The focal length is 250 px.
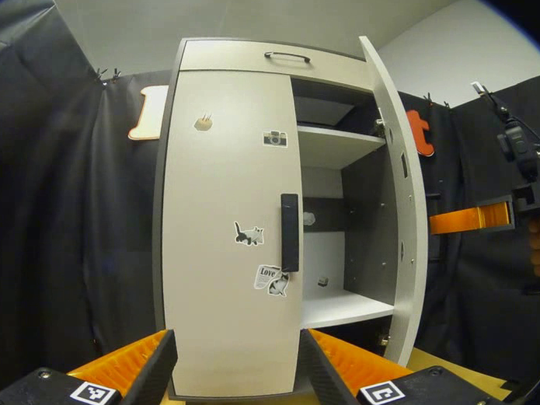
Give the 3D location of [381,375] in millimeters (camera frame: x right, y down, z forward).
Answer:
(56, 86, 79)

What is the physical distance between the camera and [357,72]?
578 mm

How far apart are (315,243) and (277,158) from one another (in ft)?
1.358

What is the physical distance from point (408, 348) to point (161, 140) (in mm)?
679

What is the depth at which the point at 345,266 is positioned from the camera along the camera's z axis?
776 mm

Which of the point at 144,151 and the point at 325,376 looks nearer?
the point at 325,376

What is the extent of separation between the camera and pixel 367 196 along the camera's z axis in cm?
66.6

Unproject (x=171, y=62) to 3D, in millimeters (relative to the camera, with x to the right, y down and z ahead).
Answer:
(-460, -820, 998)

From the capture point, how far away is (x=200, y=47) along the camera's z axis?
1.638 ft

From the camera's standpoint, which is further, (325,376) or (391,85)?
(391,85)

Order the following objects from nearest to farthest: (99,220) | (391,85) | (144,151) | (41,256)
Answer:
(391,85), (41,256), (99,220), (144,151)

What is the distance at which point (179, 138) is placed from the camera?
43.4 centimetres

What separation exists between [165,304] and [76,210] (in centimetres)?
64.4

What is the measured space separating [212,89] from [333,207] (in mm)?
548

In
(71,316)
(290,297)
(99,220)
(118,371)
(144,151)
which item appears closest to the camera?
(118,371)

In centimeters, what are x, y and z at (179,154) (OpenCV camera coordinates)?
(-16.4, -10.4, 42.9)

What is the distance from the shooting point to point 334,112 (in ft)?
2.379

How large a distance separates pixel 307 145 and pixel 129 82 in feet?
3.020

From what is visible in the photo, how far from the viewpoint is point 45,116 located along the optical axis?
1.582ft

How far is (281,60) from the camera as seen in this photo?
1.751 feet

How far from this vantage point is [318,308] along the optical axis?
568 mm

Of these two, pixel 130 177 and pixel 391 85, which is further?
pixel 130 177

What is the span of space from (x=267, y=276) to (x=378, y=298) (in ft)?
1.151
